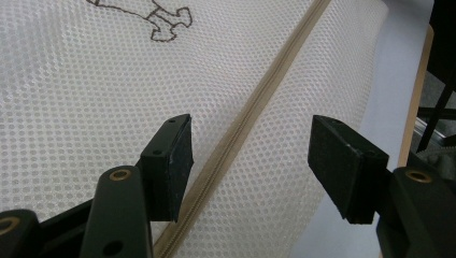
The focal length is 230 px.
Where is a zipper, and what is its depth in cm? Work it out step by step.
Pixel: (253, 120)
Edges: (233, 122), (248, 132)
Size in the image = √((248 - 233)² + (132 - 122)²) = 18 px
Actual size ≈ 1.3 cm
Distance from the camera = focal length × actual size / size in the image = 230 × 1.3 / 18 = 16.6 cm
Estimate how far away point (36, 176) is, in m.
0.124
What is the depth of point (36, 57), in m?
0.144
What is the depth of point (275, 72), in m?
0.181
